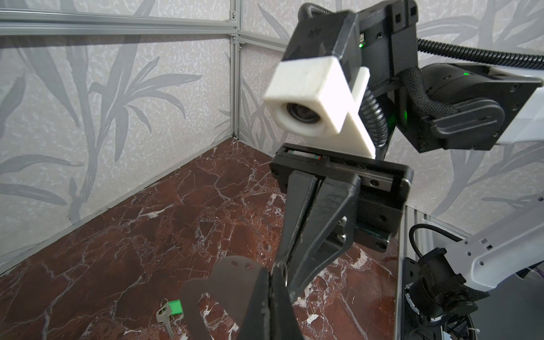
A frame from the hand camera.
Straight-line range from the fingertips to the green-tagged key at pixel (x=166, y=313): 387 mm.
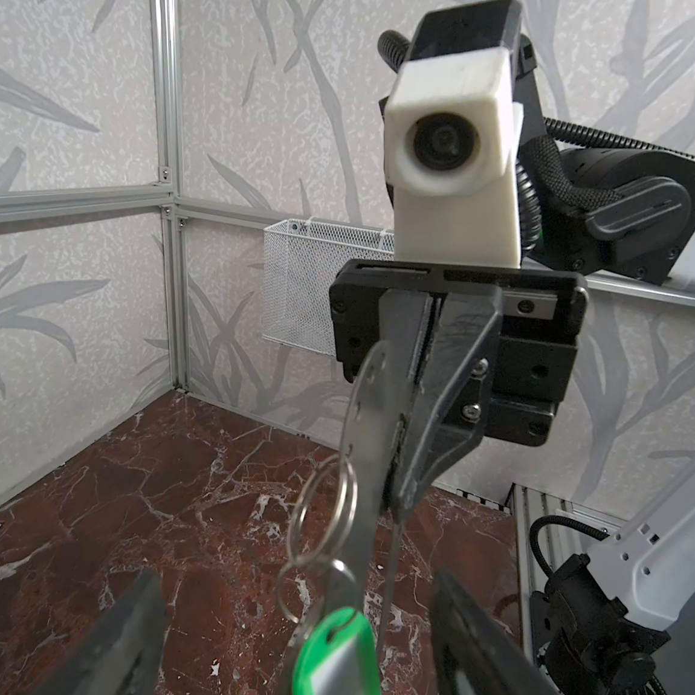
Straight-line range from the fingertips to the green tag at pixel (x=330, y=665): 15 mm.
